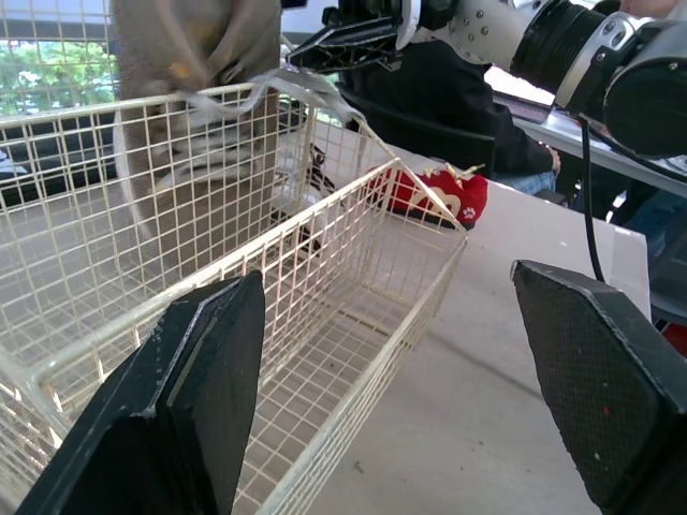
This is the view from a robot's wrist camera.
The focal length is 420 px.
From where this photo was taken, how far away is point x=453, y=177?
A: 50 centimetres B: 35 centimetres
A

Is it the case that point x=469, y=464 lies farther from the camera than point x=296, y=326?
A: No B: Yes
A

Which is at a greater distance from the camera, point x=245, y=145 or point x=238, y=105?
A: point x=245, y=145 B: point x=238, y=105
A

